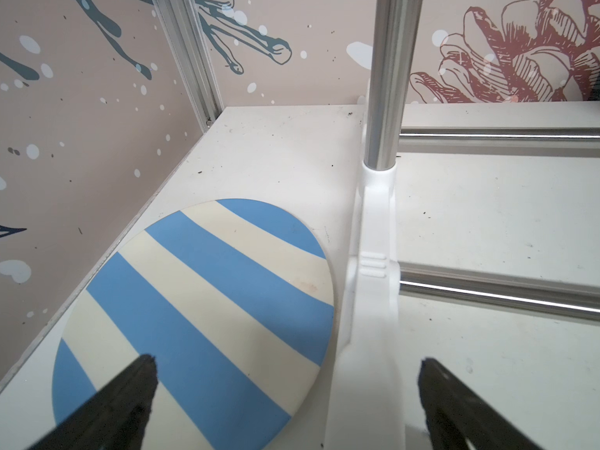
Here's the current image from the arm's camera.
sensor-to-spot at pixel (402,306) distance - 18.6 cm
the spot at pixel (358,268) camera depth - 16.0 cm
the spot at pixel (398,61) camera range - 14.9 cm
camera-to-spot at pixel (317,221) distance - 24.5 cm
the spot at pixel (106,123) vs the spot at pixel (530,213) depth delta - 7.1 cm
